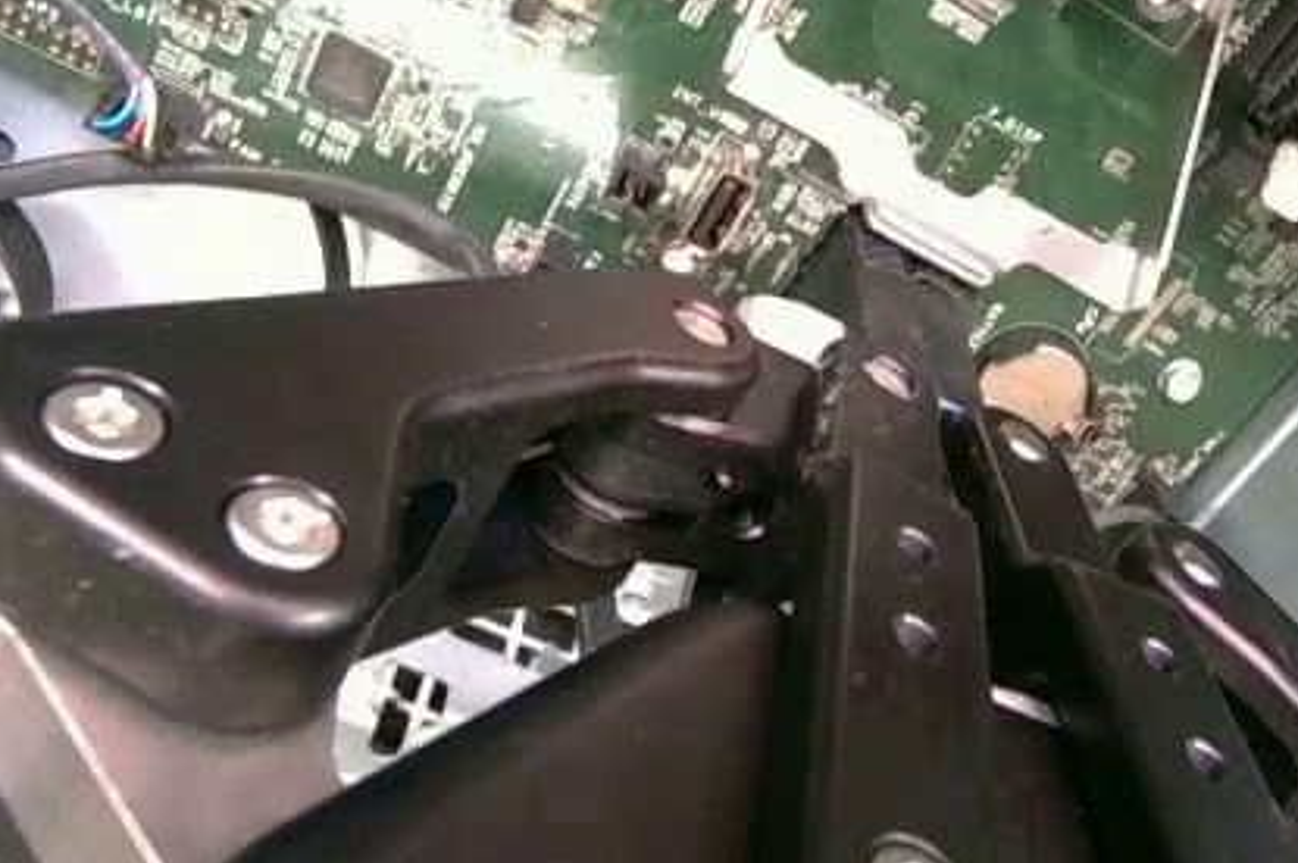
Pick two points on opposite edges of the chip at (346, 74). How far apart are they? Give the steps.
True span ≈ 1.1 cm
Edge pixels: (312, 57), (382, 92)
Span in pixels = √((382 - 312)² + (92 - 57)²) = 78 px
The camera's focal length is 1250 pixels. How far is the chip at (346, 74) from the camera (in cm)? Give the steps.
Distance = focal length × true span / span in pixels = 1250 × 1.1 / 78 = 17.6 cm
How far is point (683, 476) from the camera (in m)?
0.110
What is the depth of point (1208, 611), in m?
0.112
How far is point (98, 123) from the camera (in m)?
0.172
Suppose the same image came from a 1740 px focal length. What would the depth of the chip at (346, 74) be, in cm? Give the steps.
Distance = focal length × true span / span in pixels = 1740 × 1.1 / 78 = 24.5 cm
